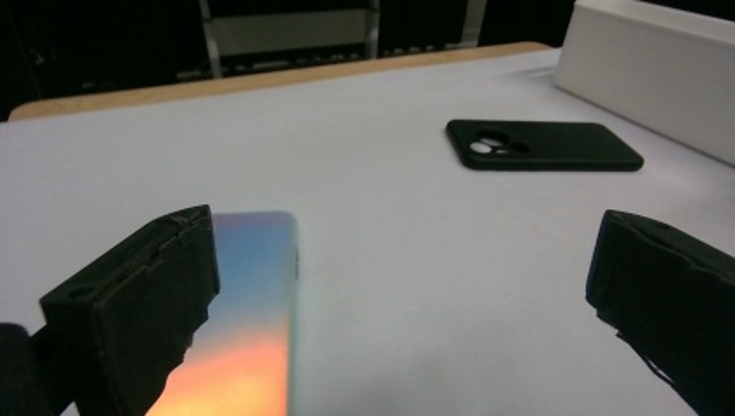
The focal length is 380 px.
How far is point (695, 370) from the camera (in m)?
0.065
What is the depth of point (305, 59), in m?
2.190
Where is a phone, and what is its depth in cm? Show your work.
Pixel: (496, 144)
Edges: (452, 144), (629, 147)
Size in the image = √((629 - 452)² + (147 - 144)²) = 177 px
Physical size ≈ 16.4 cm
Distance from the camera = focal length · physical size / size in the image = 380 · 16.4 / 177 = 35.2 cm
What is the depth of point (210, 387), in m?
0.159
